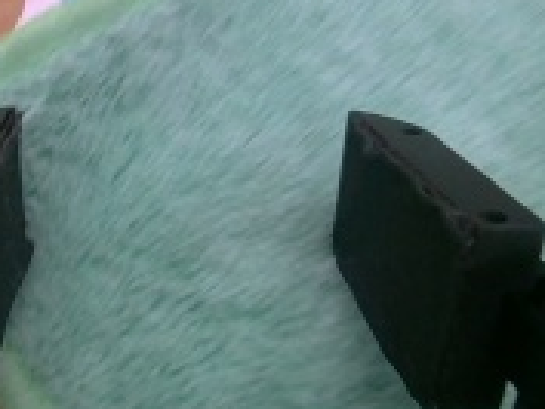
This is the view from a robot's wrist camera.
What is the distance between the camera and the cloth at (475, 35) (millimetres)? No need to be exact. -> 128
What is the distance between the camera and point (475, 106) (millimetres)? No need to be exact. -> 120
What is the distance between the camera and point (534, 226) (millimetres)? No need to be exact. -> 77
